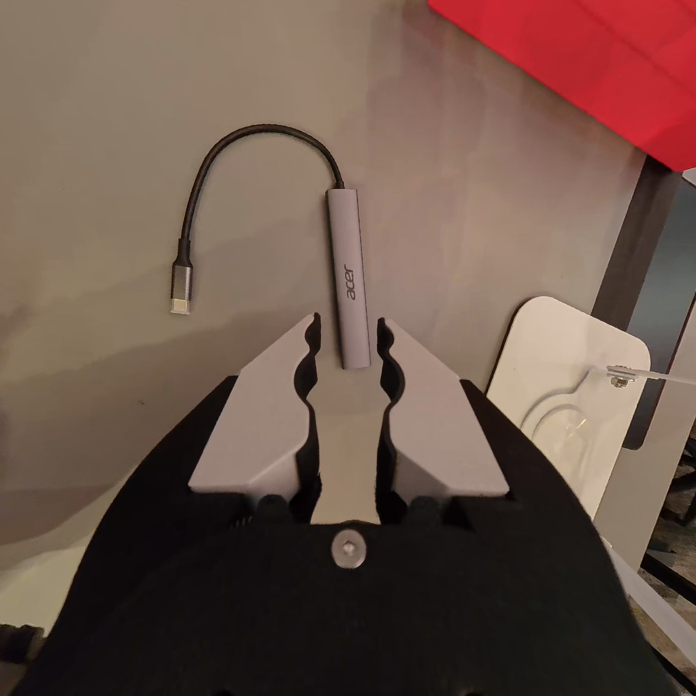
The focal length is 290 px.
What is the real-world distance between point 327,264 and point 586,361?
247 millimetres

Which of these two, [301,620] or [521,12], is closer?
[301,620]

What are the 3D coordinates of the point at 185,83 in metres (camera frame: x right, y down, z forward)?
(-0.096, -0.156, 0.172)

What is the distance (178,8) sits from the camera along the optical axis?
0.547 feet

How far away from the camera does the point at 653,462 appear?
306mm

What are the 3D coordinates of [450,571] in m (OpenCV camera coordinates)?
(0.017, 0.036, 0.047)

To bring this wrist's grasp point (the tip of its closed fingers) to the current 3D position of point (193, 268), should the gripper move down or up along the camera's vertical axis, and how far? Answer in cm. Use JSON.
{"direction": "up", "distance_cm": 3.5}

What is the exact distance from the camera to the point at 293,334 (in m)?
0.115

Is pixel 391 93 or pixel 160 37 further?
pixel 391 93

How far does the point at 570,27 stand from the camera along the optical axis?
18.1 centimetres

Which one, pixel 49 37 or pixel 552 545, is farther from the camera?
pixel 49 37

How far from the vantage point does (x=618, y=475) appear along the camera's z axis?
296mm

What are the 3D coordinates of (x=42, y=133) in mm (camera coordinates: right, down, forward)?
(-166, -117, 159)

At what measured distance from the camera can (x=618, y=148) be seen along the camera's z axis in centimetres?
24.9

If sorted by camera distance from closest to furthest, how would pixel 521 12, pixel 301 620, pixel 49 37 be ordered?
pixel 301 620, pixel 49 37, pixel 521 12

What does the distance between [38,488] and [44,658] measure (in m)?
0.204

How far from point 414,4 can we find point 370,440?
1.005 ft

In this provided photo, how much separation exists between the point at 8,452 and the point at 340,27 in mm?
332

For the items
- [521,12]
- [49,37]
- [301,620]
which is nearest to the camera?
[301,620]

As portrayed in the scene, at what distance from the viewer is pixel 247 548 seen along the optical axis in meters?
0.049

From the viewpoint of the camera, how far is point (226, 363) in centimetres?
19.6

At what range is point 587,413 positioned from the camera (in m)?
0.266

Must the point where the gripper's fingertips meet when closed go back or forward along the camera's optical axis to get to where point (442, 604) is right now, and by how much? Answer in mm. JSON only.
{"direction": "back", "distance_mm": 109}

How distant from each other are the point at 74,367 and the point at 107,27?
19.1cm

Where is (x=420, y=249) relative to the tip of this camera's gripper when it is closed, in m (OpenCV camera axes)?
(0.054, -0.059, 0.066)

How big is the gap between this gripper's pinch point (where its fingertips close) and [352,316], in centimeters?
5.1
